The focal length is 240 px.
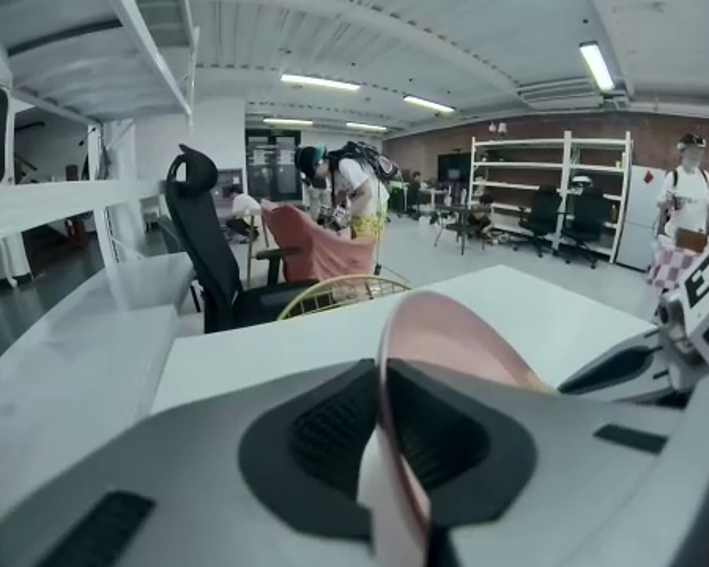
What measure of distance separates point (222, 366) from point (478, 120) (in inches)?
231.73

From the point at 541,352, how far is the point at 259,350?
0.438 metres

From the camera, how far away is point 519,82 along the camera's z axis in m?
2.599

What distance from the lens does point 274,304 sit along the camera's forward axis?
739mm

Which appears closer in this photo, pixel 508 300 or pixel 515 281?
pixel 508 300

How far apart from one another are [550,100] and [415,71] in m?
2.494

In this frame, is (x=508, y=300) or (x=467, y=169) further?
(x=467, y=169)

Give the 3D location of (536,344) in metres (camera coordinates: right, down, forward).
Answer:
(0.295, 0.111, 0.330)

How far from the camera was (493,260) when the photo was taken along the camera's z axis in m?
2.931

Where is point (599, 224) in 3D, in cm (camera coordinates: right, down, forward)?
(355.3, -72.8, 236.6)

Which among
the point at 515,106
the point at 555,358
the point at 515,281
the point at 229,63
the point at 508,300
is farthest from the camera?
the point at 515,106

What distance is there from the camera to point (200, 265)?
685 mm

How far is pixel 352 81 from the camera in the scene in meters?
3.370

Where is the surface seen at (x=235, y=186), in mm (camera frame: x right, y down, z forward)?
(-2406, -1848, 4287)

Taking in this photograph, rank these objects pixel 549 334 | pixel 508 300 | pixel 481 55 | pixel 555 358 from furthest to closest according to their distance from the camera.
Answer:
1. pixel 481 55
2. pixel 508 300
3. pixel 549 334
4. pixel 555 358

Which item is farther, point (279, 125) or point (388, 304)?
point (279, 125)

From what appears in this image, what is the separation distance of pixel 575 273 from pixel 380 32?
12.643 ft

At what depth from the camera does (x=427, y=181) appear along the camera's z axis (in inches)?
201.94

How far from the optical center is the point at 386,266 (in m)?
2.856

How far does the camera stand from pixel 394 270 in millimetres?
2741

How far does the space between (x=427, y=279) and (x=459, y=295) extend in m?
2.099

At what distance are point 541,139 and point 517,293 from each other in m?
4.535

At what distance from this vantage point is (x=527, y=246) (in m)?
3.457
